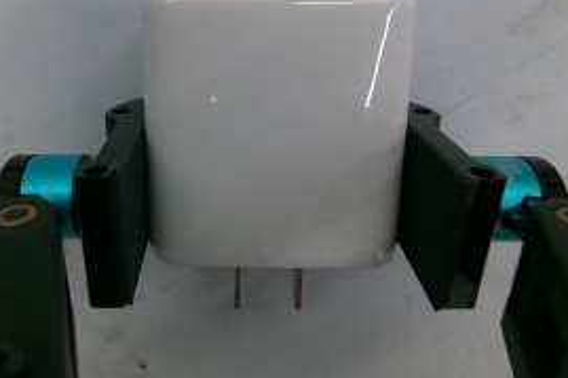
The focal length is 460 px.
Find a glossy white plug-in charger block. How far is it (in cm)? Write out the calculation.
Position in the image: (277, 66)
Edges: (146, 129), (404, 129)
Size in the image = 404 - 146 = 258 px
True size ~ 4.0 cm
Distance from the camera = focal length * true size / size in the image = 460 * 4.0 / 258 = 7.1 cm
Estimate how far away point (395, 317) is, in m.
0.11
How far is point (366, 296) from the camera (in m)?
0.11
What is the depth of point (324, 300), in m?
0.11
